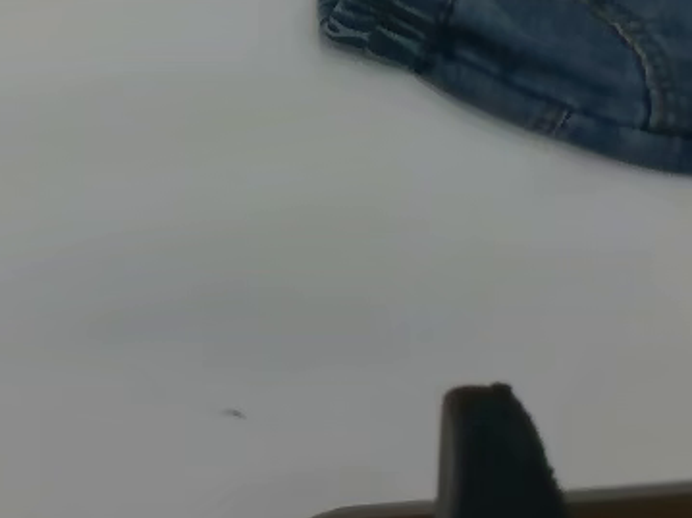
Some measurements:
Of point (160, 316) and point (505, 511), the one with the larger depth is point (160, 316).
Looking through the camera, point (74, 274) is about 16.4 inches away.
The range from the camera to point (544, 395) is 16.0 inches.
